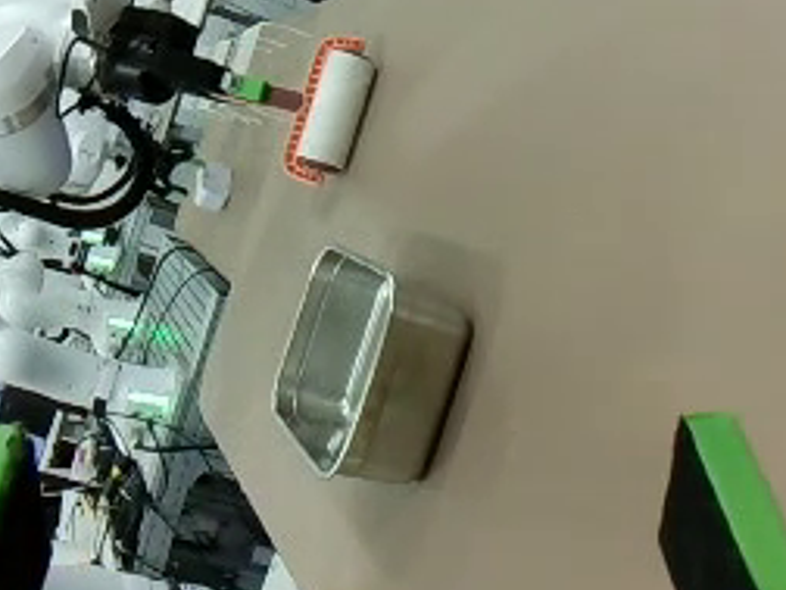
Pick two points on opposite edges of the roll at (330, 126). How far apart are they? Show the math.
True span: about 10.4 cm
Edge pixels: (317, 168), (355, 55)
Span in the image = sqrt((355 - 317)^2 + (168 - 55)^2) = 119 px
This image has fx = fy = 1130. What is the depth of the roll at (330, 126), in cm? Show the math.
Depth = focal length * true span / span in the image = 1130 * 10.4 / 119 = 98.8 cm
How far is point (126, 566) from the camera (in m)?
2.117
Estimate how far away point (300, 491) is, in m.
0.835
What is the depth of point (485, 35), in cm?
78.4
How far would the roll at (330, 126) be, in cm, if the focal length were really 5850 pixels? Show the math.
Depth = focal length * true span / span in the image = 5850 * 10.4 / 119 = 511.3 cm
